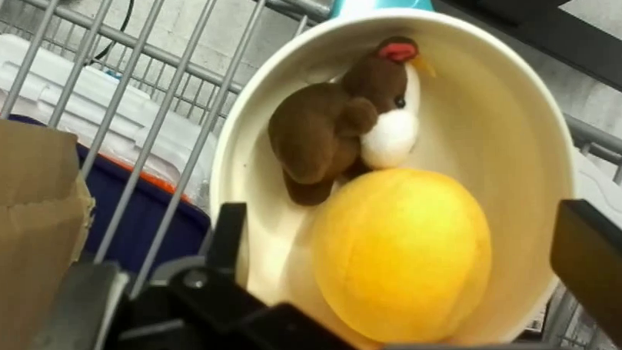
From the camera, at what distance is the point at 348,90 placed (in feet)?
0.68

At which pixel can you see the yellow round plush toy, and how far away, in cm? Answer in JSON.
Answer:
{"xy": [404, 264], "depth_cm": 18.5}

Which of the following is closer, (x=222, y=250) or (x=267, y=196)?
(x=222, y=250)

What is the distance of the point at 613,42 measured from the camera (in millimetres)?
916

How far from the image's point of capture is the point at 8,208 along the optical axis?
18.3cm

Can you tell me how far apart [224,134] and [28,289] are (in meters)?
0.10

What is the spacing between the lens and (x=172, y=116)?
0.66 meters

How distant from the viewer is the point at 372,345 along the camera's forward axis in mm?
199

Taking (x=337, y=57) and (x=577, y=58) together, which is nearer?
(x=337, y=57)

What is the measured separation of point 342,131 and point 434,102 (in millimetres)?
43

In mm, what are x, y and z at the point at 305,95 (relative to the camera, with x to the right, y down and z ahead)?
(-2, -29, 206)

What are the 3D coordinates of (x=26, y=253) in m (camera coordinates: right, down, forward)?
(-0.100, 0.027, 0.197)

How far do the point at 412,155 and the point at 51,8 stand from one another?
0.16 metres

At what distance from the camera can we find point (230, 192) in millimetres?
196

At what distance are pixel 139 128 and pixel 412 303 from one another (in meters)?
0.52

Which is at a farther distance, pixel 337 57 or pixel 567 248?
pixel 337 57

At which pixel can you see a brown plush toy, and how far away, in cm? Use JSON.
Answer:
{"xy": [310, 131], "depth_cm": 19.8}

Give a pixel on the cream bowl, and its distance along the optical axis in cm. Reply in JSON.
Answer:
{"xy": [502, 109], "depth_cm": 20.5}

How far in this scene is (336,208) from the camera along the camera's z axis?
0.679ft

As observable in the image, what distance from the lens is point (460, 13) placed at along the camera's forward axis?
0.95m
